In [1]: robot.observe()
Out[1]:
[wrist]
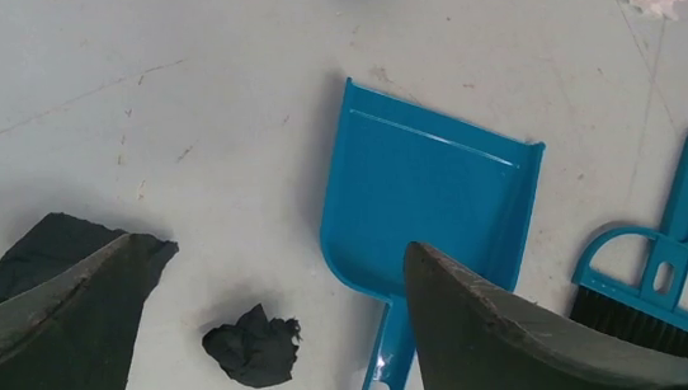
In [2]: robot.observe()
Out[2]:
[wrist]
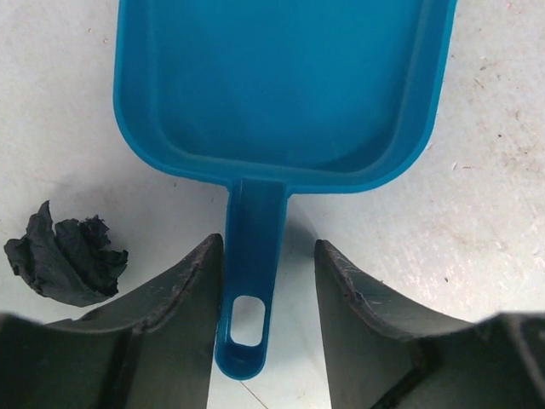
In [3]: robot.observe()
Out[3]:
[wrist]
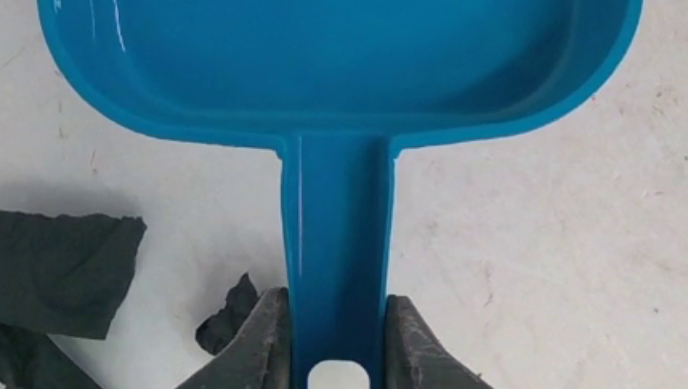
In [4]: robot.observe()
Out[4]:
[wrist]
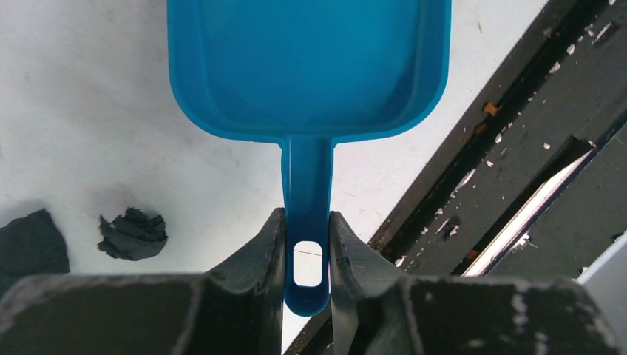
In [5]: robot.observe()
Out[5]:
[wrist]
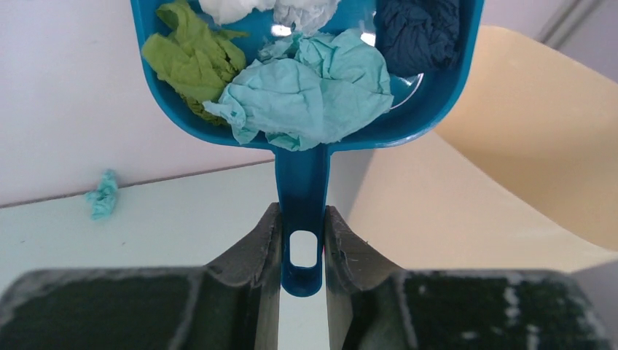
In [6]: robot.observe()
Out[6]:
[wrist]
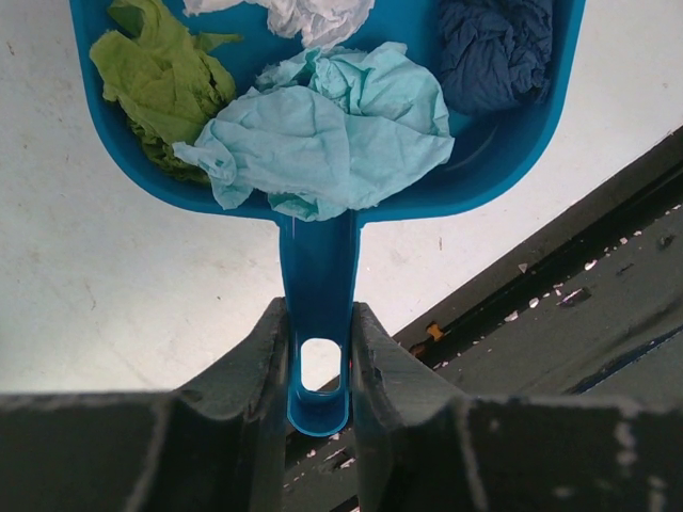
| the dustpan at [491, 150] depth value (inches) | 4.9 |
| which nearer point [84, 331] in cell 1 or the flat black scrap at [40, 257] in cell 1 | point [84, 331] in cell 1 |
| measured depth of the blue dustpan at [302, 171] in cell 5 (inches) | 4.9 |
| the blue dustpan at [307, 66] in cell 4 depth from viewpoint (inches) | 5.8 |
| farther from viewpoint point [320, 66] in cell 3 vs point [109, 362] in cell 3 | point [109, 362] in cell 3 |
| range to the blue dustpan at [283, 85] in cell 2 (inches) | 5.9 |
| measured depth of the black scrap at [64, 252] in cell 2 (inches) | 5.3 |
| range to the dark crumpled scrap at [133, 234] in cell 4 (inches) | 8.3 |
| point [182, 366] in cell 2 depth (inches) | 3.1 |
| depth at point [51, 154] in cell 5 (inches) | 14.7 |
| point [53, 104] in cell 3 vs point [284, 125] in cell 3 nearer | point [284, 125] in cell 3 |
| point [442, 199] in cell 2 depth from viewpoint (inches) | 5.9 |
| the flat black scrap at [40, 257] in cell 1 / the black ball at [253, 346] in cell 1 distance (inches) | 4.4 |
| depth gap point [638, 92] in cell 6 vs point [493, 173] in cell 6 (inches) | 3.7 |
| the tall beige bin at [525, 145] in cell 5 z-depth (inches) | 14.7 |
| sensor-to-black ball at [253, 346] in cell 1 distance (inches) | 10.6 |
